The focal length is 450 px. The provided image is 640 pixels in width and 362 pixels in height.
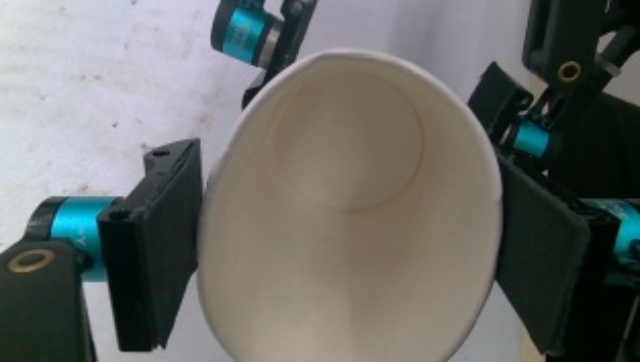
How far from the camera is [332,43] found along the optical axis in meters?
0.21

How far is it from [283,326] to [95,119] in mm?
145

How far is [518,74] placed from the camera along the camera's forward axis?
8.43 inches

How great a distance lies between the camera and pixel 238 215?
101mm

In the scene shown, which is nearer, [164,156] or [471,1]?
[164,156]

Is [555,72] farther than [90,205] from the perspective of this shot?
Yes

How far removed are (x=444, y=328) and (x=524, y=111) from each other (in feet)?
0.20

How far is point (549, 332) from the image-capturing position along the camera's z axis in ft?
0.25

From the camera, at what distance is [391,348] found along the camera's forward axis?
96 mm

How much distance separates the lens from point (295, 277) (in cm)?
10.7

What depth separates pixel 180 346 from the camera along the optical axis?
6.45 inches

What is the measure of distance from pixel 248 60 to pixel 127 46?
11.6cm

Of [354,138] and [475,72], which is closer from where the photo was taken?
[354,138]

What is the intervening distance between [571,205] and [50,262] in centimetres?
8.5

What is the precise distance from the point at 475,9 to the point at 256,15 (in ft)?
0.50

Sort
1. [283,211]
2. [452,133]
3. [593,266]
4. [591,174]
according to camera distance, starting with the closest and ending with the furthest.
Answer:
[593,266]
[452,133]
[283,211]
[591,174]

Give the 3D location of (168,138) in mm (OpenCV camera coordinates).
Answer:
(-67, -19, 192)

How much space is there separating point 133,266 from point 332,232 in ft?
0.21

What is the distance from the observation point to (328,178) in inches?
5.26

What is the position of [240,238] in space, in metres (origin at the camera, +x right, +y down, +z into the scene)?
(-0.018, 0.013, 0.100)

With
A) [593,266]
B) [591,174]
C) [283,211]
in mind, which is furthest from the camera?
[591,174]

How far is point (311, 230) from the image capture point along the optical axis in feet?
0.41

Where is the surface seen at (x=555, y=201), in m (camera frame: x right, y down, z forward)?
(0.040, 0.003, 0.078)
